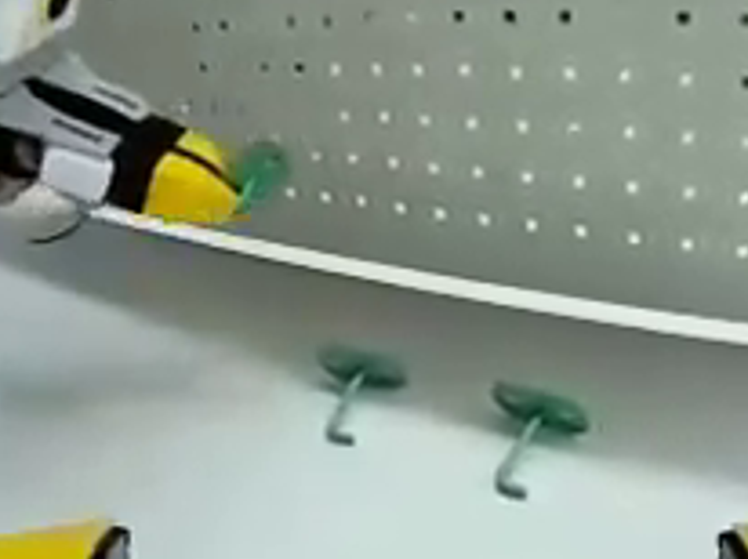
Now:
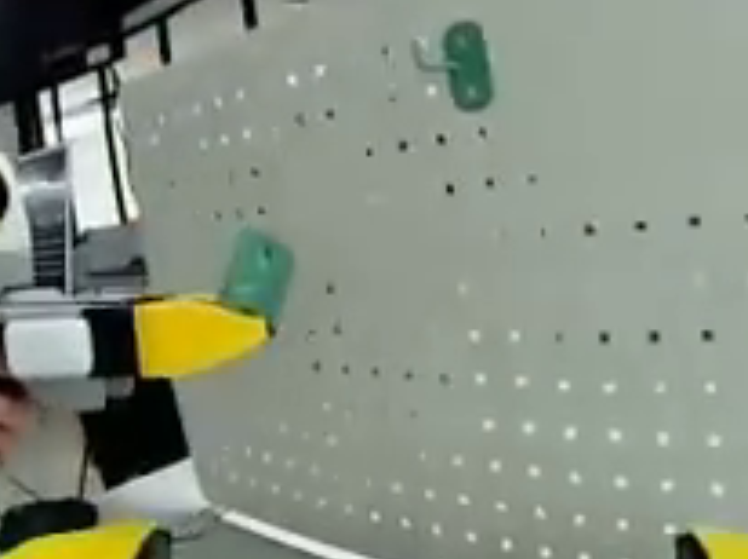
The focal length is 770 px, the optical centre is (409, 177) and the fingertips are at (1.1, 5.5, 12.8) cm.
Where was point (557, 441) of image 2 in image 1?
[411, 119]
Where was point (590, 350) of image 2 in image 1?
[443, 26]
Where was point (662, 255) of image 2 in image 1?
out of view
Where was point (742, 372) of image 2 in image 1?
[602, 57]
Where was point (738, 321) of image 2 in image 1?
[598, 3]
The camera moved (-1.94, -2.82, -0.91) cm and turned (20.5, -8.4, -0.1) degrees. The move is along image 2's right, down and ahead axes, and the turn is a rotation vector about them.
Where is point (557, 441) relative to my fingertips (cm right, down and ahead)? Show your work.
Match in image 1: (411, 119)
Lens distortion: too large to triangulate
Depth by eye ≈ 37.5 cm
Right of the camera ≈ 7.6 cm
Down from the camera ≈ 13.6 cm
Offset = (right, down, depth) - fingertips = (7.6, 13.6, 37.5) - (1.1, 5.5, 12.8) = (6.5, 8.1, 24.7) cm
Between the fingers? no
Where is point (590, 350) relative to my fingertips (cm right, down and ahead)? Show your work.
Match in image 1: (443, 26)
Lens distortion: too large to triangulate
Depth by eye ≈ 35.7 cm
Right of the camera ≈ 8.7 cm
Down from the camera ≈ 8.3 cm
Offset = (right, down, depth) - fingertips = (8.7, 8.3, 35.7) - (1.1, 5.5, 12.8) = (7.6, 2.8, 22.9) cm
Between the fingers? no
